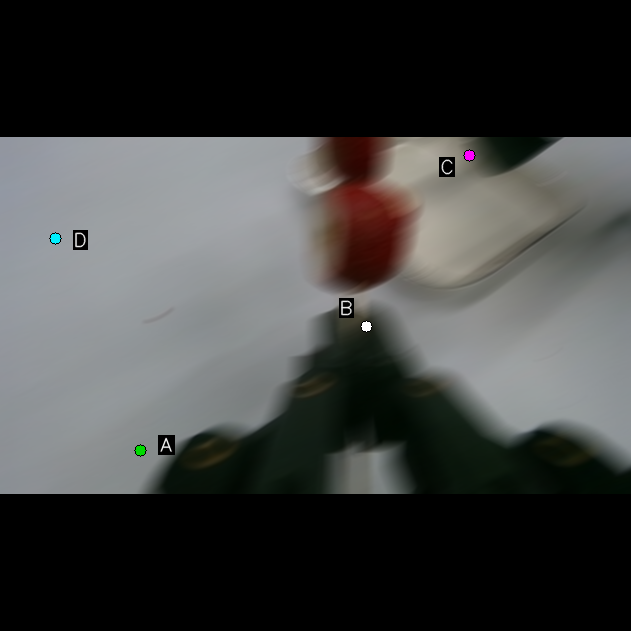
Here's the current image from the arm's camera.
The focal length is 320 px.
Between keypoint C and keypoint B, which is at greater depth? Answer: keypoint C
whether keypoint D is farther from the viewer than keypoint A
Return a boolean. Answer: true
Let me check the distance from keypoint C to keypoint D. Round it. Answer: roughly 31 centimeters
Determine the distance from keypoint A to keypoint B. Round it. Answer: roughly 11 centimeters
